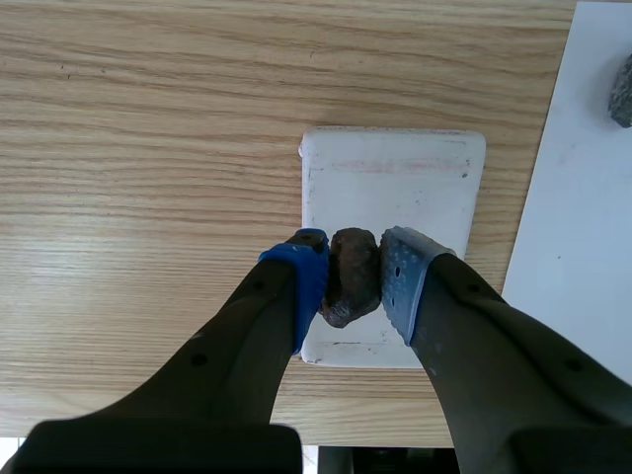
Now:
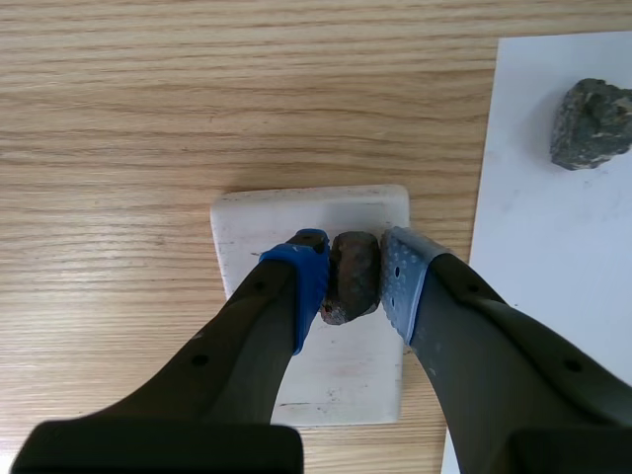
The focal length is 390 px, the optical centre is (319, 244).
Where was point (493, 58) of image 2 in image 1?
[569, 20]
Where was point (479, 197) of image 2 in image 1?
[539, 150]
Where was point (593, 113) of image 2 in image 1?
out of view
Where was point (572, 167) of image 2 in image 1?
[629, 123]
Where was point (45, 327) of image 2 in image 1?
[109, 255]
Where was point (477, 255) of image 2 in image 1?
[529, 207]
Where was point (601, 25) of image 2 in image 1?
out of view
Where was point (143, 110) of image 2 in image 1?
[250, 39]
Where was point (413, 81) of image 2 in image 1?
[497, 34]
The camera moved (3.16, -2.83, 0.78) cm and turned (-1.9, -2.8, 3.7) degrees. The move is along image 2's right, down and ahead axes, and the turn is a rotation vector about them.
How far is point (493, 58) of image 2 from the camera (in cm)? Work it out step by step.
In image 1: (569, 20)
Lens distortion: small
Corrected for the turn = (569, 20) rotated by (1.9, 2.8, -3.7) degrees = (586, -23)
Parallax in x = 586 - 493 = 93 px
Pixels from centre = 586 - 319 = 267 px
Depth = (focal length * move right - pixels from centre * move ahead) / parallax = (390 * 3.16 - 267 * 0.78) / 93 = (1232.4 - 208.26) / 93 = 1024.14 / 93 = 11.0 cm
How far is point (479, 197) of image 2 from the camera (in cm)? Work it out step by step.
In image 1: (539, 150)
Lens distortion: small
Corrected for the turn = (539, 150) rotated by (1.9, 2.8, -3.7) degrees = (560, 118)
Parallax in x = 560 - 479 = 81 px
Pixels from centre = 560 - 319 = 241 px
Depth = (focal length * move right - pixels from centre * move ahead) / parallax = (390 * 3.16 - 241 * 0.78) / 81 = (1232.4 - 187.98) / 81 = 1044.42 / 81 = 12.9 cm
